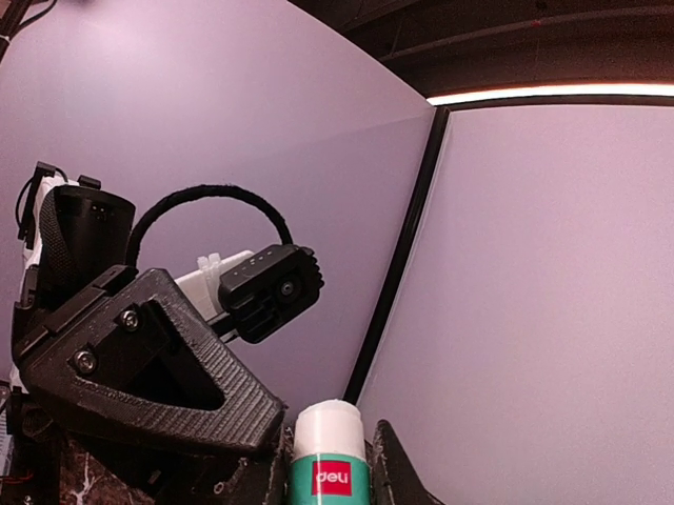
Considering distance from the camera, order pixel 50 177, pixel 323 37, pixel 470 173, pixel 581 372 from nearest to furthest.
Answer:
pixel 50 177 → pixel 581 372 → pixel 323 37 → pixel 470 173

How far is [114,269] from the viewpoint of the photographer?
131 millimetres

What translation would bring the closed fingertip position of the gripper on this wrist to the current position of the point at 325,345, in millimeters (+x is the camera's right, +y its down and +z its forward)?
(-3, 182, 803)

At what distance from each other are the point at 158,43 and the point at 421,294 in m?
0.813

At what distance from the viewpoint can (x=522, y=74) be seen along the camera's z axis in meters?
2.156

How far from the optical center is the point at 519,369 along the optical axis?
63.0 centimetres

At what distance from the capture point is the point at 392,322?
94.1 cm

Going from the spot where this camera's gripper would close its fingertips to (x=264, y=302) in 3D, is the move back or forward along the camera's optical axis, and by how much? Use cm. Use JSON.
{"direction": "forward", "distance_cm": 8.2}

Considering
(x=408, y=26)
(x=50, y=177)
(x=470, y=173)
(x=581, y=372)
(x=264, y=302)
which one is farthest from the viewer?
(x=408, y=26)

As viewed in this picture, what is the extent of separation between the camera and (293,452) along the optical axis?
0.078 meters

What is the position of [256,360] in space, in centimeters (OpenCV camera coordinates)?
(-16.1, 24.3, 78.6)

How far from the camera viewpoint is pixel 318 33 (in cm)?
70.4

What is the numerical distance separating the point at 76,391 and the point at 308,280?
12.8 cm

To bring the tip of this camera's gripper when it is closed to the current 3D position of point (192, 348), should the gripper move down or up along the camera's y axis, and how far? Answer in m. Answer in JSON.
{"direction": "up", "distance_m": 0.025}

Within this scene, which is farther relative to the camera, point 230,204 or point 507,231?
point 507,231

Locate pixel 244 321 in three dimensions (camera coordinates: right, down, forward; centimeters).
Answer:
(-4.0, 3.3, 16.9)

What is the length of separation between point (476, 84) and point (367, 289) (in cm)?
238.3

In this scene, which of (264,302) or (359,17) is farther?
(359,17)

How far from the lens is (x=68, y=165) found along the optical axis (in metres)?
0.499

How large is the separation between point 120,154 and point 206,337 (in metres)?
0.589

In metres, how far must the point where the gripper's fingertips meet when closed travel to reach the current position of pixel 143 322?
0.068

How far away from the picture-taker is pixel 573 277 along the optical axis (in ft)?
1.937

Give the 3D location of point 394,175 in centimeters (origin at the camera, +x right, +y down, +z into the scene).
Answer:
(17.4, -20.2, 90.9)

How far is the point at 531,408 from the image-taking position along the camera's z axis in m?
0.583

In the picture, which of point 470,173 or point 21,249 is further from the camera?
point 470,173

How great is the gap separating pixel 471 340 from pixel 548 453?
0.304m

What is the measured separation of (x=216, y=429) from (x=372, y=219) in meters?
0.843
